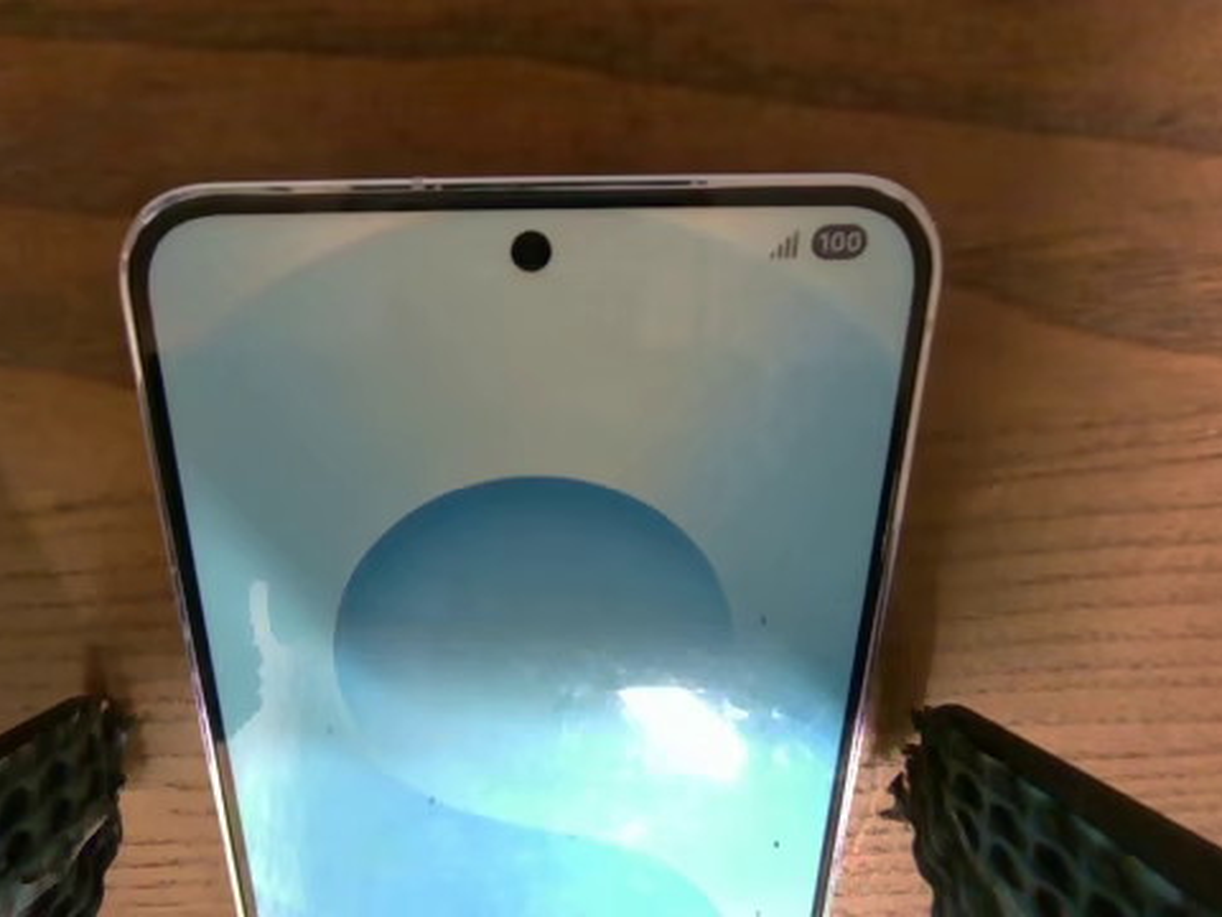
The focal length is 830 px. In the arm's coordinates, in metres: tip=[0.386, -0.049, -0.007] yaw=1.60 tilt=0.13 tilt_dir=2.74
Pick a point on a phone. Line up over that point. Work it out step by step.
Phone: pixel (530, 396)
Going straight down, the gripper lands at: (501, 753)
Offset right in the picture ≈ 0.003 m
Offset up in the picture ≈ 0.043 m
Picture right, in the arm's axes = (cos(yaw), sin(yaw)) = (cos(1.60), sin(1.60)) = (-0.029, 1.000)
Picture up, in the arm's axes = (-sin(yaw), cos(yaw)) = (-1.000, -0.029)
Move = offset right × picture right + offset up × picture up = 0.003 × (-0.029, 1.000) + 0.043 × (-1.000, -0.029) = (-0.043, 0.002) m
New position = tip + move = (0.386, -0.049) + (-0.043, 0.002) = (0.343, -0.047) m
Distance to move = √((-0.043)² + 0.002²) = 0.043 m
Already lined up (within 0.02 m)? 0.043 ≥ 0.02, so no
